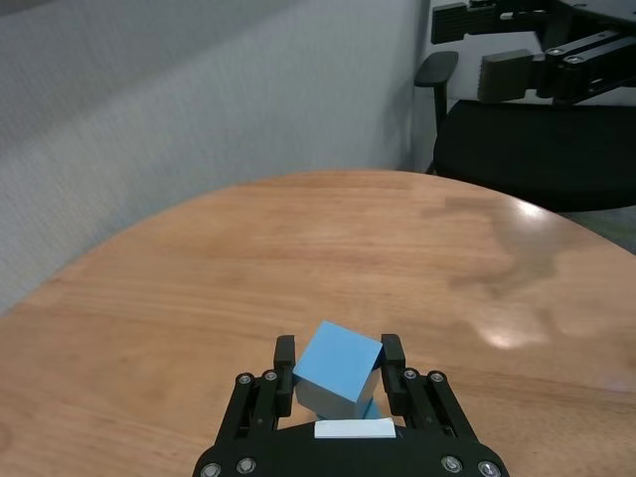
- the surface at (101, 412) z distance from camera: 27.3cm
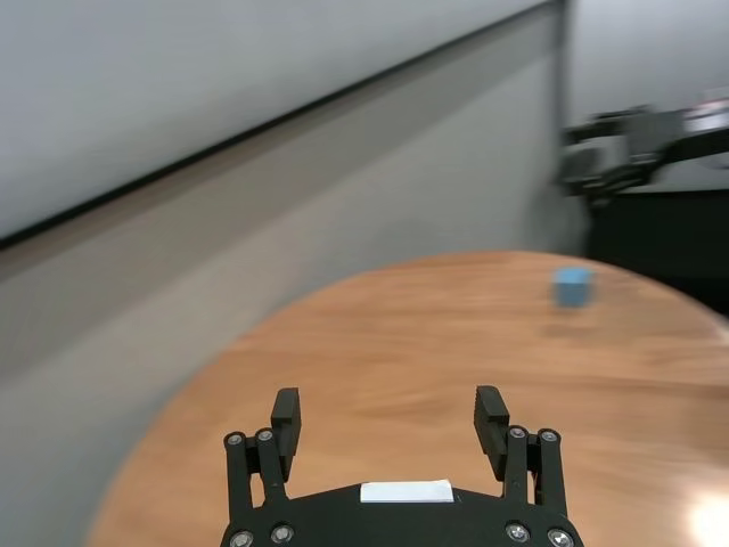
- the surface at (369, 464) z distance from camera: 37.3cm
